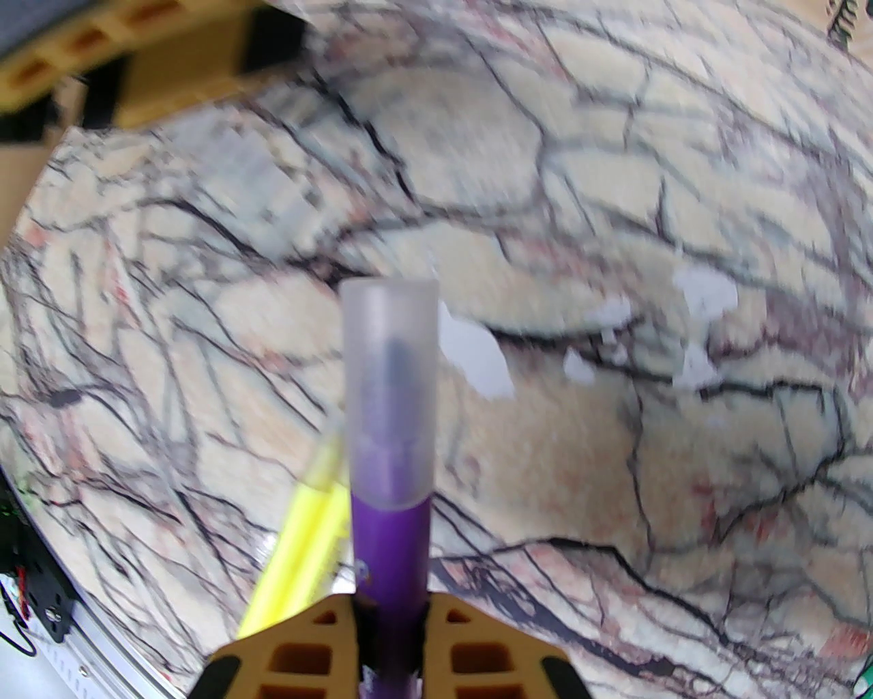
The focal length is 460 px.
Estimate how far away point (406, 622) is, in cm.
7.7
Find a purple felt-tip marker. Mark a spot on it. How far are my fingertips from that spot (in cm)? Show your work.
Where the fingertips would meet: at (403, 581), depth ≈ 9.0 cm
Purple felt-tip marker: at (389, 317), depth ≈ 6.7 cm
Ahead = object depth − fingertip depth = 6.7 − 9.0 = -2.3 cm
Right of the fingertips ≈ -0.3 cm
Down from the fingertips ≈ -5.4 cm
Distance = √(ahead² + right² + down²) = √((-2.3)² + (-0.3)² + (-5.4)²) = 5.9 cm
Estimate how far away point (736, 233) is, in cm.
16.8
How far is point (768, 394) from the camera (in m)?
0.15
